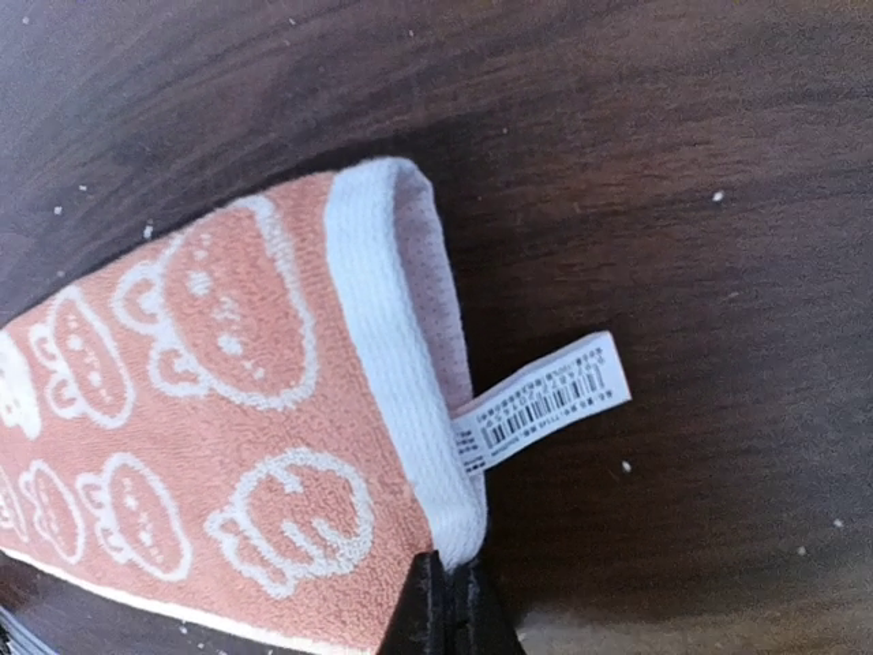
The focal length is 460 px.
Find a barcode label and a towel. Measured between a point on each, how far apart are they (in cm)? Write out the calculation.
Barcode label: pixel (577, 382), depth ≈ 9.0 cm
Towel: pixel (228, 456), depth ≈ 10.9 cm
Difference across the image ≈ 8.6 cm
Depth difference = 10.9 - 9.0 = 1.9 cm
Distance = √(difference across the image² + depth difference²) = √(8.6² + 1.9²) = 8.8 cm
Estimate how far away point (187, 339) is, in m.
0.109
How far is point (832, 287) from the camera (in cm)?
7.5
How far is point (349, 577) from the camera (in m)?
0.103
